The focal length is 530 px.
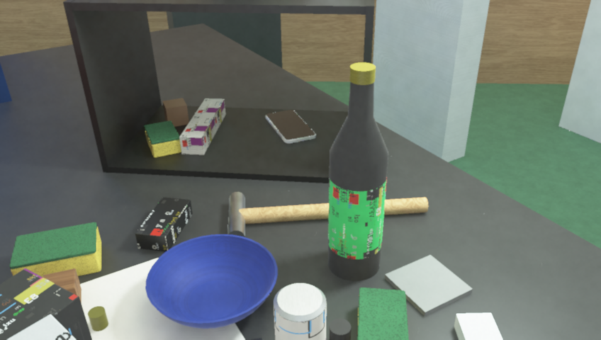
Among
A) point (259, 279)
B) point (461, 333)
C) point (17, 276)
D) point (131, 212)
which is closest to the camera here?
point (17, 276)

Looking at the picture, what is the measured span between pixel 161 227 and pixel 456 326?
0.449 meters

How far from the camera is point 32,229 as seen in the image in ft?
2.827

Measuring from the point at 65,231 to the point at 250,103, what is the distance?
61.6cm

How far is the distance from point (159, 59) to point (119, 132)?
615mm

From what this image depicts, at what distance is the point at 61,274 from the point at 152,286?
128mm

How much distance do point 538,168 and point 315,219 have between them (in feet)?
7.150

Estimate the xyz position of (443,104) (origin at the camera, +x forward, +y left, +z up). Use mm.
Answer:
(2595, -702, 322)

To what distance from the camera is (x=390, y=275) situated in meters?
0.743

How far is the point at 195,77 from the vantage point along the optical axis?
1460 mm

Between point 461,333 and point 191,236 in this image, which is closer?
point 461,333

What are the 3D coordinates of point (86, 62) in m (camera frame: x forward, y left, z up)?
(0.911, 0.370, 0.185)

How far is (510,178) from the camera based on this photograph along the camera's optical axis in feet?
8.572

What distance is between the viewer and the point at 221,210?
0.899m

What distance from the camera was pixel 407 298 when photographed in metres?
0.709

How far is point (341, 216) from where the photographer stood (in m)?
0.696

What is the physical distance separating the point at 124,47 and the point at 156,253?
466mm

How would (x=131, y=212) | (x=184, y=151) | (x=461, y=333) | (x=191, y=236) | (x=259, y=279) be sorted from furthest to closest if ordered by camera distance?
(x=184, y=151)
(x=131, y=212)
(x=191, y=236)
(x=259, y=279)
(x=461, y=333)

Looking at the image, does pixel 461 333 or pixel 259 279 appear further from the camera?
pixel 259 279

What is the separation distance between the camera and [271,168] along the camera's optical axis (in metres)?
0.996

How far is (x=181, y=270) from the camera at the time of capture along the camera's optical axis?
2.412ft

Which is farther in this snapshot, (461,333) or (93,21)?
(93,21)

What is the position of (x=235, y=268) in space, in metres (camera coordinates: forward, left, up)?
(0.749, 0.092, -0.140)
